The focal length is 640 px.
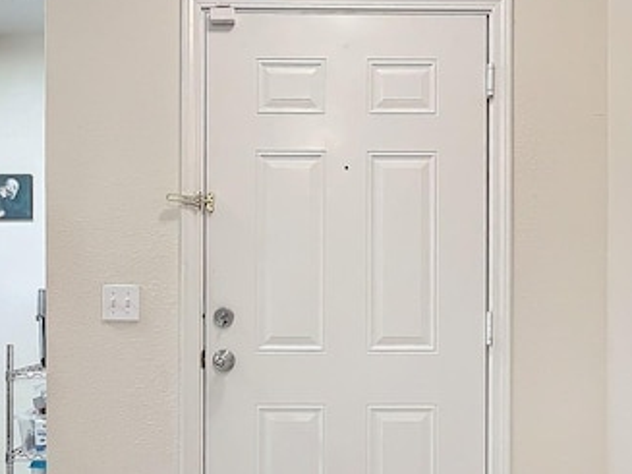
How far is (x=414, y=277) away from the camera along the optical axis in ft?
6.49

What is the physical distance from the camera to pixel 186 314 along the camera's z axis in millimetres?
1950

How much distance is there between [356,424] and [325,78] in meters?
1.07

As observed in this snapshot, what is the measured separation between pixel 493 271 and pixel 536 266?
0.43 feet

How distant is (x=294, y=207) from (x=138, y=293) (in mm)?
544

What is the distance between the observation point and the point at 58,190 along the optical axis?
2.00 meters

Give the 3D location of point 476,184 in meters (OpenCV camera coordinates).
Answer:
(0.49, -0.15, 2.00)

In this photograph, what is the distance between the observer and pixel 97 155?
201cm

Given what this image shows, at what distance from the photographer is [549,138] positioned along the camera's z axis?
79.2 inches

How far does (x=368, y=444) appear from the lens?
193 centimetres

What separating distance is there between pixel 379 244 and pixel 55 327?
102 centimetres

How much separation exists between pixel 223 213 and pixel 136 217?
27 centimetres

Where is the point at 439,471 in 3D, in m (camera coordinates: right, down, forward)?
(0.38, 0.72, 1.91)

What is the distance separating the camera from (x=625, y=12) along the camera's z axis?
1955 mm

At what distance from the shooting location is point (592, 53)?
6.70 feet

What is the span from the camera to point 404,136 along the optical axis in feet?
6.63

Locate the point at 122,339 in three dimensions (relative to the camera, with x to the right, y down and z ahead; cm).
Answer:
(-59, 32, 195)

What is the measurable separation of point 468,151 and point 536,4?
493mm
